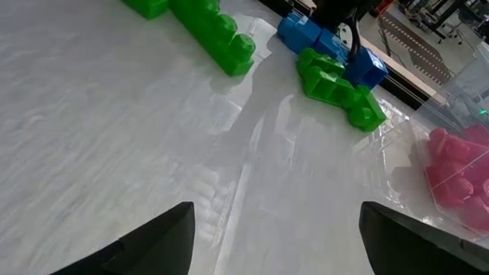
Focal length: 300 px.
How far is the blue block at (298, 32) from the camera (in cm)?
48.2
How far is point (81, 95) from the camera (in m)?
0.242
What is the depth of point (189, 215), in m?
0.096
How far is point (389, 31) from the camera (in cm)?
405.9
